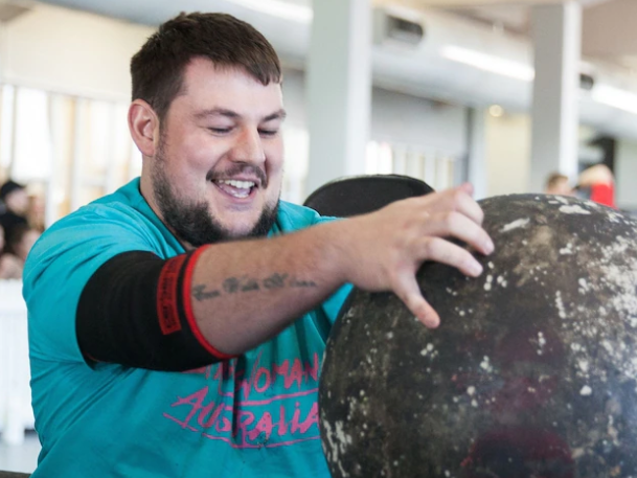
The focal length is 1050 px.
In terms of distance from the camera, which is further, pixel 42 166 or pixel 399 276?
pixel 42 166

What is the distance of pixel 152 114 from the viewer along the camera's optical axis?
2158 mm

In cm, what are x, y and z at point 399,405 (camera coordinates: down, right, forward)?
(22, 11, 137)

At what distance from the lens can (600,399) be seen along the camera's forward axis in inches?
50.8

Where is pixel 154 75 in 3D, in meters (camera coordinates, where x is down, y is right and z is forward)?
(-0.33, -0.33, 2.11)

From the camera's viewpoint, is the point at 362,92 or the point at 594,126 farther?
the point at 594,126

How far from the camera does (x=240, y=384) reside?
6.47 ft

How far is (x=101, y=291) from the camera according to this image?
4.85 ft

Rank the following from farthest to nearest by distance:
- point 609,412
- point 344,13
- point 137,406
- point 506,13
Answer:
1. point 506,13
2. point 344,13
3. point 137,406
4. point 609,412

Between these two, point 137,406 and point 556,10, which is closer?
point 137,406

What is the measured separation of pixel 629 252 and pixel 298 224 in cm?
106

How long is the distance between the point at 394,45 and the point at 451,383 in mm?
11031

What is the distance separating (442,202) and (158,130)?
986mm

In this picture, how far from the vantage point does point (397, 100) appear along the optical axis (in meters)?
18.1

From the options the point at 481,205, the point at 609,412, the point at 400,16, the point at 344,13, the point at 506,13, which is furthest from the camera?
the point at 506,13

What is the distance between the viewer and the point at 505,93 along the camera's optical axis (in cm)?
1512

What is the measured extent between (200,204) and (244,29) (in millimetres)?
358

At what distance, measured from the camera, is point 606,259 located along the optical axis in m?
1.39

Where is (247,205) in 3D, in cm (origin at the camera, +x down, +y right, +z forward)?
(-7, -15, 216)

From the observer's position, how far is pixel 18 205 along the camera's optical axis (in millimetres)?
8326

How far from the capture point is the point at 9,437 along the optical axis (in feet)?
23.2

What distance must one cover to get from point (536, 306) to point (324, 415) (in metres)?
0.37

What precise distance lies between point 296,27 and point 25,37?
3.36 meters
